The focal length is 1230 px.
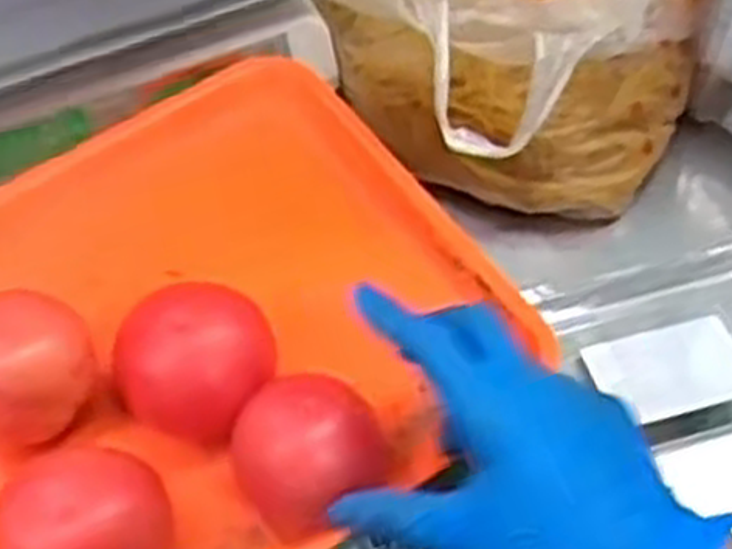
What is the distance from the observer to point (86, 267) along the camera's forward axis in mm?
571

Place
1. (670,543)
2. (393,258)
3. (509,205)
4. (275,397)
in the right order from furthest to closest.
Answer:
(509,205) → (393,258) → (275,397) → (670,543)

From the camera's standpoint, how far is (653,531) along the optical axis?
40.9 centimetres

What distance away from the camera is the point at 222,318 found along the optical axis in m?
0.499

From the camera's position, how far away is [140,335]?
19.24 inches

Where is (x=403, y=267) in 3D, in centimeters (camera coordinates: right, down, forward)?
(1.7, -0.3, 55.4)

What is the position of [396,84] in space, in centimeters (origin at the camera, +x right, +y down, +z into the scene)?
(1.7, -10.7, 69.0)

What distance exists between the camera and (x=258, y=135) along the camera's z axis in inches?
23.24

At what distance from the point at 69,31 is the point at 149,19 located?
0.142 ft

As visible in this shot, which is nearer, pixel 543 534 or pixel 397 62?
pixel 543 534

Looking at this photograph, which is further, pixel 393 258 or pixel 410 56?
pixel 410 56

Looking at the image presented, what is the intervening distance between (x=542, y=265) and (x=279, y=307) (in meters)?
0.192

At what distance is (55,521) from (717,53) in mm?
429

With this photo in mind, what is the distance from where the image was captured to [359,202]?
571mm

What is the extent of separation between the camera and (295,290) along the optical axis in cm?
56.2

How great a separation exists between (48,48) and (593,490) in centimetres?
40.8

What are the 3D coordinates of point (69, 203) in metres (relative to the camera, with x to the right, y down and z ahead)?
(-0.138, -0.033, 0.584)

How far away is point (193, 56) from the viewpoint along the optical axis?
27.06 inches

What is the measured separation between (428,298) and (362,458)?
0.097m

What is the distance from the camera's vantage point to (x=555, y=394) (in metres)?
0.441

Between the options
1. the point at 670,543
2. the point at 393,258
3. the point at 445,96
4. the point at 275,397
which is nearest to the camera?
the point at 670,543

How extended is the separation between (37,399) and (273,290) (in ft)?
0.400

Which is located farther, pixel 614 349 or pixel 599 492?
pixel 614 349
